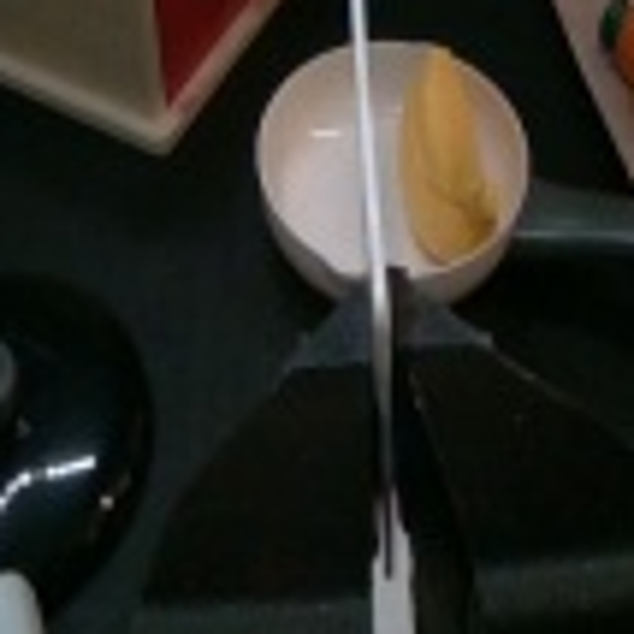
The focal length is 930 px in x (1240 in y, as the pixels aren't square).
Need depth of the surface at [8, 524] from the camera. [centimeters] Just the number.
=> 29.0
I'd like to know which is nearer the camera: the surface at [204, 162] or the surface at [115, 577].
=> surface at [115, 577]
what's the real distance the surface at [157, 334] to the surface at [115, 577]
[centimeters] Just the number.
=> 7.3
